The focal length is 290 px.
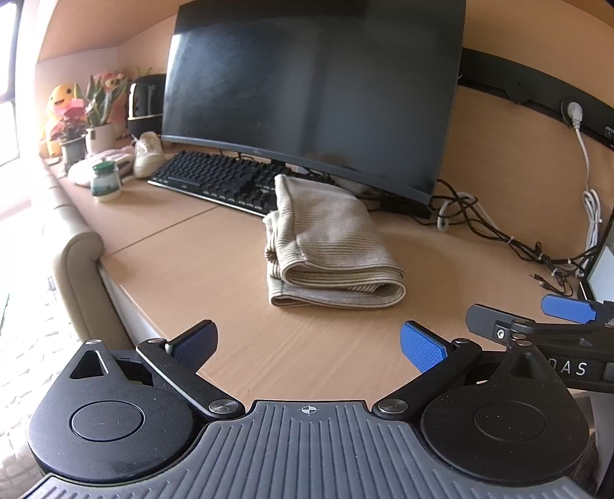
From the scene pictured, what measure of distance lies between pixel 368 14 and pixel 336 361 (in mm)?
522

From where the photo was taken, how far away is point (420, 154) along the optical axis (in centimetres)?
39.6

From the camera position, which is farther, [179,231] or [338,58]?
[179,231]

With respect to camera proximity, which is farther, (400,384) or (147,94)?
(147,94)

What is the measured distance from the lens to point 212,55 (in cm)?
56.0

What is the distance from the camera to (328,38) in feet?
1.31

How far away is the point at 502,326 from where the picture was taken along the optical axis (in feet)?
0.44

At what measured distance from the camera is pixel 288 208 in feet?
1.23

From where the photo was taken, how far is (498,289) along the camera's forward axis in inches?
15.53

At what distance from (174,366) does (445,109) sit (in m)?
0.44

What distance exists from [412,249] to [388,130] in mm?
208

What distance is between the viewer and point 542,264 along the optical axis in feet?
1.53

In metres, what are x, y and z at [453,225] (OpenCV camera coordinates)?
(0.315, -0.062, 0.572)

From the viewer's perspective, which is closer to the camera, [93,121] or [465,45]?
[465,45]

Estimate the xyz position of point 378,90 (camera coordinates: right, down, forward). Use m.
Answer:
(0.108, -0.259, 0.392)

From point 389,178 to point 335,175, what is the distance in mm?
101

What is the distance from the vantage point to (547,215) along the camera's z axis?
44.9 centimetres

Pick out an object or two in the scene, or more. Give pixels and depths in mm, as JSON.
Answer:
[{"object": "padded rail", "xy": [72, 253], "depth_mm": 354}, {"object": "wooden desk", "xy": [214, 276], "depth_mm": 384}, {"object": "dark monitor", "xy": [307, 92], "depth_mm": 462}, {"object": "beige ribbed garment", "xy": [330, 246], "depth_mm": 341}, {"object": "small jar", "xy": [104, 180], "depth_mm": 581}, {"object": "shoe", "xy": [147, 154], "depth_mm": 740}]
